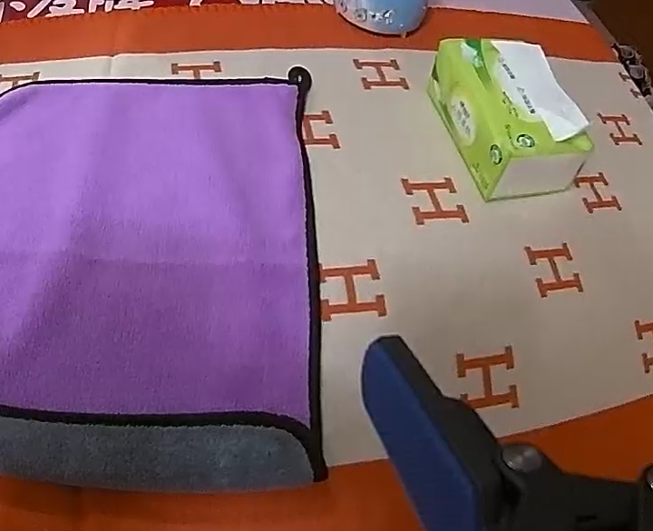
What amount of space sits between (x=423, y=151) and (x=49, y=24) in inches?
15.64

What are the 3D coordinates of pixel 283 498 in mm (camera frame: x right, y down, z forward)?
(-18, 138, 309)

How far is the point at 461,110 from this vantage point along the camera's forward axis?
17.62 inches

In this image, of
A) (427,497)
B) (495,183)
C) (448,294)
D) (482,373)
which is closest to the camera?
(427,497)

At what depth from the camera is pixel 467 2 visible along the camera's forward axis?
60.9 centimetres

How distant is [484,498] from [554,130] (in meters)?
0.39

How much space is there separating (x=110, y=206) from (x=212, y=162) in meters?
0.09

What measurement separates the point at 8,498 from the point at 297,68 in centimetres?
42.3

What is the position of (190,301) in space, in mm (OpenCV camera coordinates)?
(-88, 24, 357)

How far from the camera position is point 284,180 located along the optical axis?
1.370 feet

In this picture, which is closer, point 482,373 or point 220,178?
point 482,373

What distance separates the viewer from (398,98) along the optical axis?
0.49 metres

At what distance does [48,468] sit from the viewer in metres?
0.27

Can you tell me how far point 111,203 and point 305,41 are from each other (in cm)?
26.4

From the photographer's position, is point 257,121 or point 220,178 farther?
point 257,121

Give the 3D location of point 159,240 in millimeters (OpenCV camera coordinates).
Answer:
(-116, -17, 375)

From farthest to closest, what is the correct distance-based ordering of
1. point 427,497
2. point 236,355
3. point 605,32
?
point 605,32, point 236,355, point 427,497

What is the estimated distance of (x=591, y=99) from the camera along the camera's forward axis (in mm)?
551

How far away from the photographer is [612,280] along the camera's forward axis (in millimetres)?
431

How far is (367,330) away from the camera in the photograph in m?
0.37

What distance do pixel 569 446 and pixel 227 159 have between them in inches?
13.23

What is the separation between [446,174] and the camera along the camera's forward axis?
45.7cm

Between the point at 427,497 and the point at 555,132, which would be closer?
the point at 427,497
